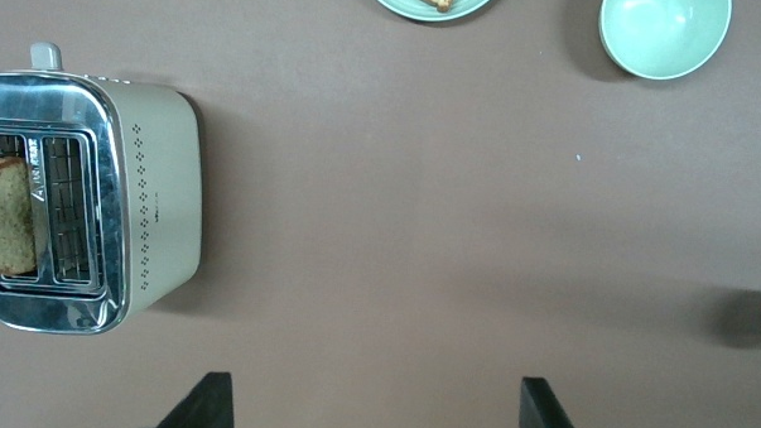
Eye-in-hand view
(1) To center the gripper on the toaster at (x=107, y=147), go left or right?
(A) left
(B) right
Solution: (A)
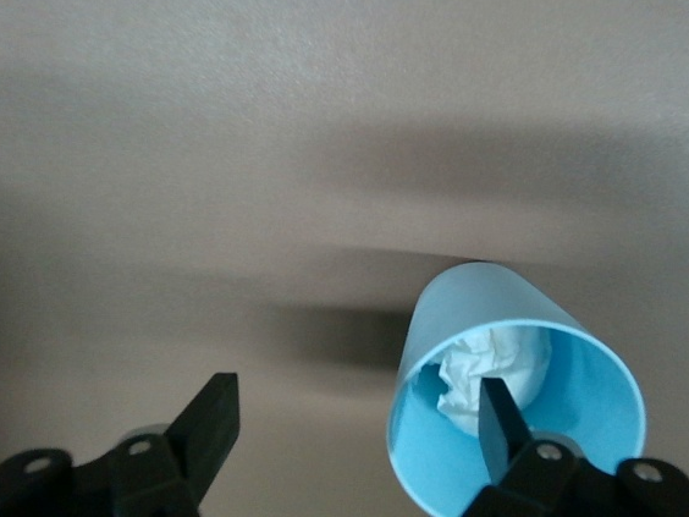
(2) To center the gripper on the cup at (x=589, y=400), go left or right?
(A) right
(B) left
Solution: (A)
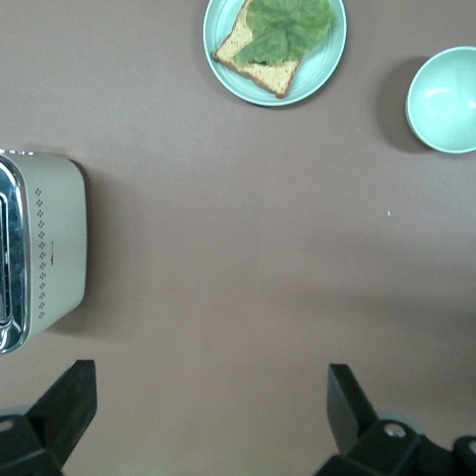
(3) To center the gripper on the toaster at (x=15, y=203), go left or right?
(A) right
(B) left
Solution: (B)
